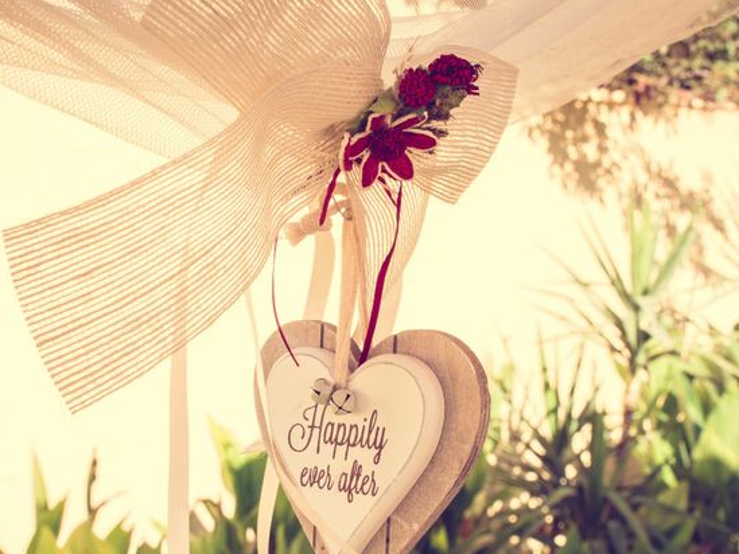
From one end to the other, the dark red flower cluster at (438,80) is roughly 5.0 cm.
The width of the red ribbon at (381,276) is 0.5 cm.
